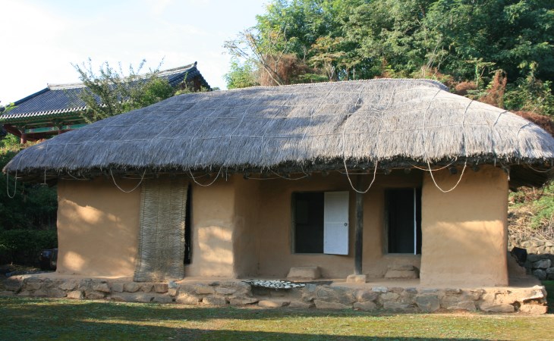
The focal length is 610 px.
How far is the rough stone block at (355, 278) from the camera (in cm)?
1043.0
